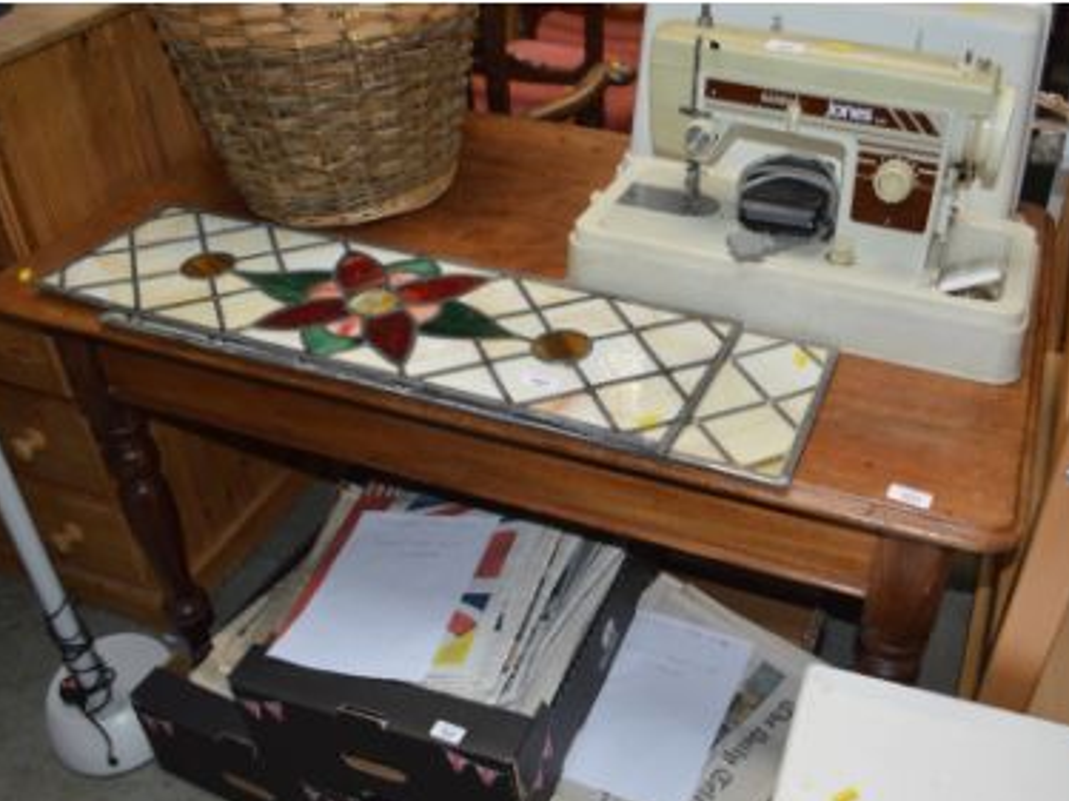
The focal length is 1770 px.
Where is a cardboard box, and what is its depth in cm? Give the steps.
Location: (431, 731)
Opposite edges: (260, 748), (585, 714)
Span in pixels = √((585 - 260)² + (748 - 714)²) = 327 px
True span ≈ 37.2 cm
Distance from the camera = focal length × true span / span in pixels = 1770 × 37.2 / 327 = 201.4 cm
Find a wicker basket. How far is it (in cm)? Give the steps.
Location: (329, 101)
Opposite edges: (181, 75), (460, 126)
Span in pixels = √((460 - 181)² + (126 - 75)²) = 284 px
True span ≈ 30.6 cm
Distance from the camera = focal length × true span / span in pixels = 1770 × 30.6 / 284 = 190.7 cm
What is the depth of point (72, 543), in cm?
248.8
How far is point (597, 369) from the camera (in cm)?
178.2
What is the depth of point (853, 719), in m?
1.770
